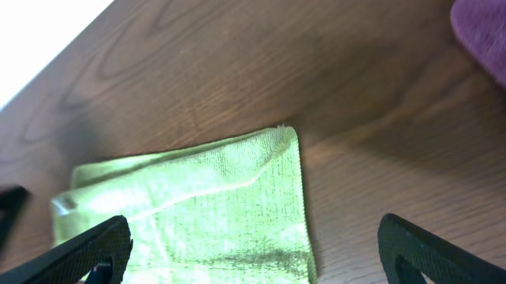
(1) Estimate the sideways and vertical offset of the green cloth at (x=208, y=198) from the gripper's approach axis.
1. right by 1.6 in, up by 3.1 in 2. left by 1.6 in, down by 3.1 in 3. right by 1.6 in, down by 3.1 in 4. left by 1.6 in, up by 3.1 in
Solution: 2.
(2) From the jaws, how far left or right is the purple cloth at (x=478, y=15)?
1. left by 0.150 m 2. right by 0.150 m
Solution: 2.
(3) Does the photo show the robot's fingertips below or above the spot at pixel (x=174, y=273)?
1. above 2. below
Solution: 1.
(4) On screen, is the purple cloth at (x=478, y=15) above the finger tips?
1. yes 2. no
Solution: 1.
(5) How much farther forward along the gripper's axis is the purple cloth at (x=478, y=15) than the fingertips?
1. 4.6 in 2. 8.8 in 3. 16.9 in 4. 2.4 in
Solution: 1.
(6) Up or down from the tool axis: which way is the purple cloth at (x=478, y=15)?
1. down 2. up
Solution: 2.
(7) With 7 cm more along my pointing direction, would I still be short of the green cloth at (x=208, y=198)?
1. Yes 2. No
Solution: 1.
